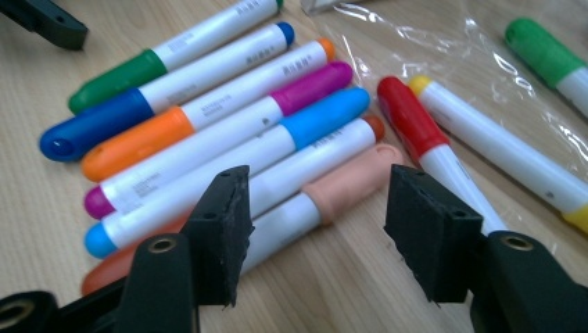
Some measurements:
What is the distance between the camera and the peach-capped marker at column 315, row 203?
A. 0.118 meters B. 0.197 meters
A
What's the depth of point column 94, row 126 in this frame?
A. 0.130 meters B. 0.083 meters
A
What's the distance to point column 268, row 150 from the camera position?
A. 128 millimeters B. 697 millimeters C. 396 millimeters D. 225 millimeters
A
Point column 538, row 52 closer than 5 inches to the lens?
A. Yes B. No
B
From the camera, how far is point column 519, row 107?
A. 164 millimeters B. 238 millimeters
A
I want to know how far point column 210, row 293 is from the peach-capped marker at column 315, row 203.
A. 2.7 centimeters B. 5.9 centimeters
B
